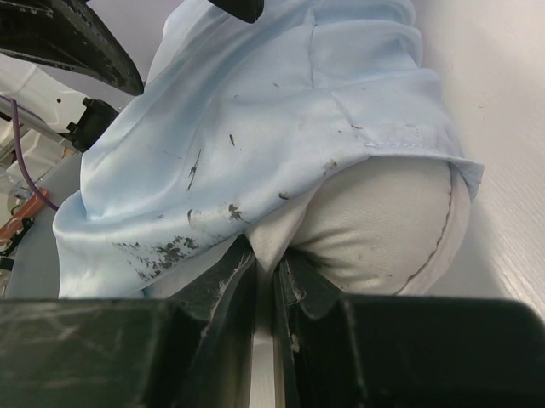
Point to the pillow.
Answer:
(383, 230)

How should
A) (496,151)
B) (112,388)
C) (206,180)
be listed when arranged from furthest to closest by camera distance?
(496,151) > (206,180) > (112,388)

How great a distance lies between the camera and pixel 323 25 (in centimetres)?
16.6

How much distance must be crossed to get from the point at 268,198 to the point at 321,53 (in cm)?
8.7

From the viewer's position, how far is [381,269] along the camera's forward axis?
11.7 cm

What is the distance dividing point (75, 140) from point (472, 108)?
0.550 m

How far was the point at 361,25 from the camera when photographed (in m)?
0.164

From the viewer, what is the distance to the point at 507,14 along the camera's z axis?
13.15 inches

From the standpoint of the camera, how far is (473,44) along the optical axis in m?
0.341

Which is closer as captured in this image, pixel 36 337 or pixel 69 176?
pixel 36 337

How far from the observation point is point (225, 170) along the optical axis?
135 millimetres

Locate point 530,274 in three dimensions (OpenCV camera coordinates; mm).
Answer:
(184, 52, 233)

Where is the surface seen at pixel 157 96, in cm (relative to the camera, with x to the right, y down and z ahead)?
(-6.3, -5.9, 18.6)

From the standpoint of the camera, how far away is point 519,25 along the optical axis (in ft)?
1.056

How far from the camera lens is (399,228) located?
0.385 ft

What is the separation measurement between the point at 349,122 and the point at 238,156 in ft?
0.146

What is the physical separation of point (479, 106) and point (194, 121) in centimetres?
27.2

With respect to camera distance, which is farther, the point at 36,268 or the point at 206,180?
the point at 36,268
